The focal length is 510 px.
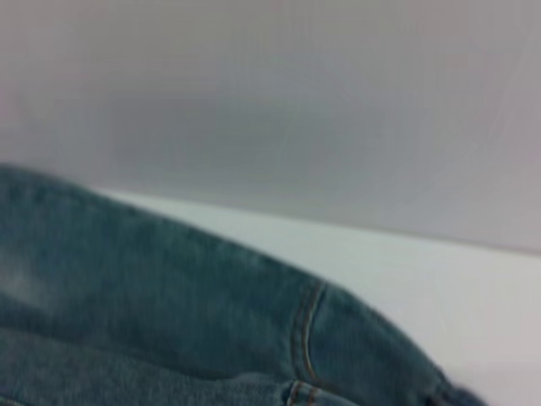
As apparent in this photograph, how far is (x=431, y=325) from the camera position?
0.358 metres

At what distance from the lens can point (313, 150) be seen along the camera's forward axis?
0.348 m

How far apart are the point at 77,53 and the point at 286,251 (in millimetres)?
201

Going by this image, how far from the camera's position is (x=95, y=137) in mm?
397

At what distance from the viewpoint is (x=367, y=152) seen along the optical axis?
335mm

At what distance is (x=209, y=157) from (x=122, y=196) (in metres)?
0.102

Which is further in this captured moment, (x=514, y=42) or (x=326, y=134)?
(x=326, y=134)

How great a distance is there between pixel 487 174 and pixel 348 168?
3.50 inches

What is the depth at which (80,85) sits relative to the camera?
340mm

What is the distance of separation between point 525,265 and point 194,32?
29.0 cm

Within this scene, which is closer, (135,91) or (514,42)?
(514,42)

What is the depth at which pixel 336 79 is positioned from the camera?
0.282 m

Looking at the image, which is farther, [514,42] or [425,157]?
[425,157]

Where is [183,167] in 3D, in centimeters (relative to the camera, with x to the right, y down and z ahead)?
(-7.5, -3.0, 41.1)

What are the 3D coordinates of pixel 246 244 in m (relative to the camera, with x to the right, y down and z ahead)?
(-0.024, 0.032, 0.405)

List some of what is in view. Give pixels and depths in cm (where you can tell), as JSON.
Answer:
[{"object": "plain pale wall", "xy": [270, 101], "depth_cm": 31.1}, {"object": "shorts", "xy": [169, 313]}, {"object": "white table", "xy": [406, 271], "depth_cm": 38.6}]

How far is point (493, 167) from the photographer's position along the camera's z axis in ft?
1.049

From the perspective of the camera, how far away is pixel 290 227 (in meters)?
0.415
